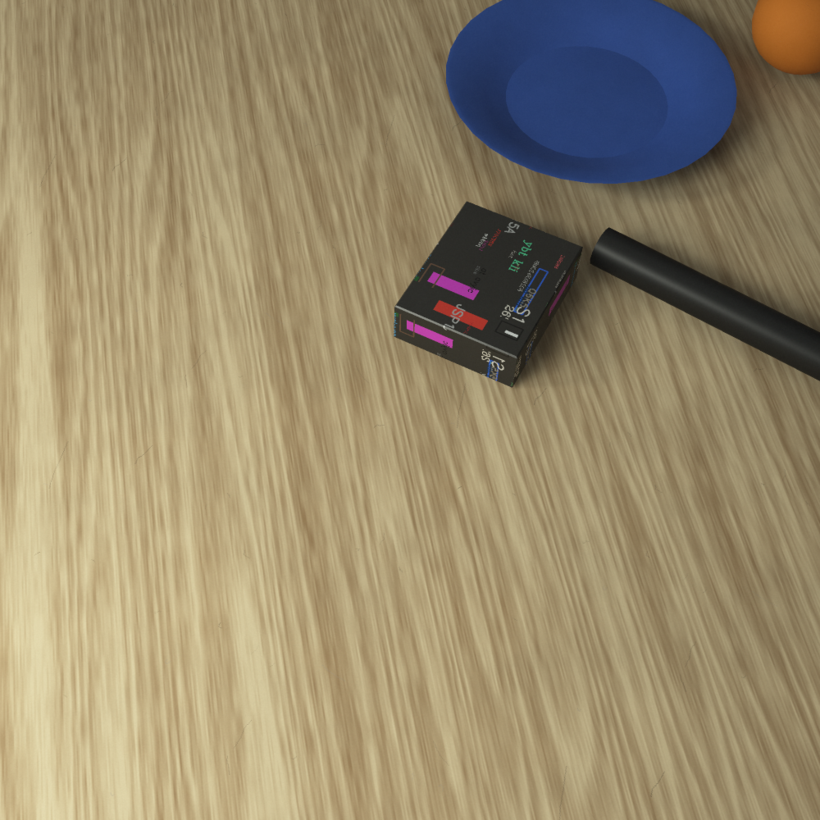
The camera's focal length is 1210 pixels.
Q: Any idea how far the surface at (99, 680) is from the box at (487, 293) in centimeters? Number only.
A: 29.6
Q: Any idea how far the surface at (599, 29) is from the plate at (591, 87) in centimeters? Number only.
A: 5.5
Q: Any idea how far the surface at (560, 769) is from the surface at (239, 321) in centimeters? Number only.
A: 31.4
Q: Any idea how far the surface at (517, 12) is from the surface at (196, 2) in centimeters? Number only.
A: 23.1
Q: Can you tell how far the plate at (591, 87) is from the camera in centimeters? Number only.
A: 82.7
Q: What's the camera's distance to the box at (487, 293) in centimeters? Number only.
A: 69.1
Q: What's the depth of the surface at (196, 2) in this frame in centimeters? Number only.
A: 87.3
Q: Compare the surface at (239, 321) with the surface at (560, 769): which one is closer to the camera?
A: surface at (560, 769)
